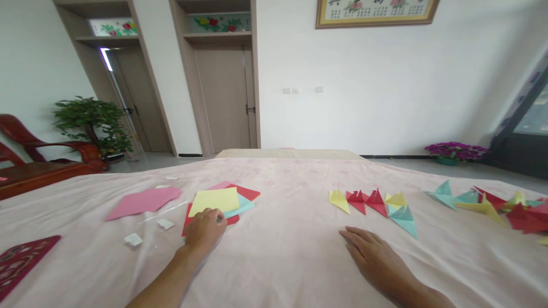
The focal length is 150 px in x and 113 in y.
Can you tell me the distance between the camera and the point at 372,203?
1.682 ft

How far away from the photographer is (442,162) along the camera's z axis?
6.582 ft

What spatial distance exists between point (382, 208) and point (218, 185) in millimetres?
606

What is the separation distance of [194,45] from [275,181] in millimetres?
2278

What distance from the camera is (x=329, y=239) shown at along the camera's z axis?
382mm

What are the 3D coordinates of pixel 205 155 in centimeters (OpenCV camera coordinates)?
(-105.9, 2.3, 221.3)

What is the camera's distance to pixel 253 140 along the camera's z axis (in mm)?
2356

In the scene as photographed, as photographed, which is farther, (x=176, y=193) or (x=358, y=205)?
(x=176, y=193)

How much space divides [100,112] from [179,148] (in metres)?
0.98

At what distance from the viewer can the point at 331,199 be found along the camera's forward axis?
0.52 meters

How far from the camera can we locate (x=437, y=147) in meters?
2.15

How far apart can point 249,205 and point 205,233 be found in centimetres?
17.2

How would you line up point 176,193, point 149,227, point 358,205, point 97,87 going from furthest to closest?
point 97,87
point 176,193
point 358,205
point 149,227

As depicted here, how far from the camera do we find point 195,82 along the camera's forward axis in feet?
5.83

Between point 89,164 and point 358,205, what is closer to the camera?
point 358,205

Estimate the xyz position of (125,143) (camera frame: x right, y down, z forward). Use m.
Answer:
(-2.015, -0.185, 1.891)

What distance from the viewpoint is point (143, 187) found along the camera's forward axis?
23.93 inches

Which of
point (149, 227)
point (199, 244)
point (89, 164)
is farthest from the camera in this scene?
point (89, 164)

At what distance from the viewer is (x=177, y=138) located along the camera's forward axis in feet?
6.89

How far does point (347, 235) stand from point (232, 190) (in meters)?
0.41

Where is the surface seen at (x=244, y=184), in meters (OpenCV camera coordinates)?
(-0.130, 0.172, 0.635)

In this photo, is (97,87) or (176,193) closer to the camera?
(176,193)

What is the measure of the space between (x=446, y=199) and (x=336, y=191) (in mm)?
374
